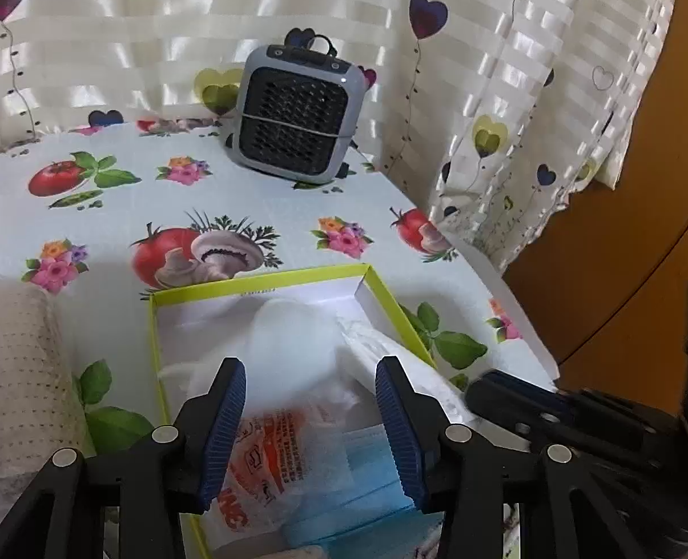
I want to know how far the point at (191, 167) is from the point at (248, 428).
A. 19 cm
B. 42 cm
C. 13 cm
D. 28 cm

D.

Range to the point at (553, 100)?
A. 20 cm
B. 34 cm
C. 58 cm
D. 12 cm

C.

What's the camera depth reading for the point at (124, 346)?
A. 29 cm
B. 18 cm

B.

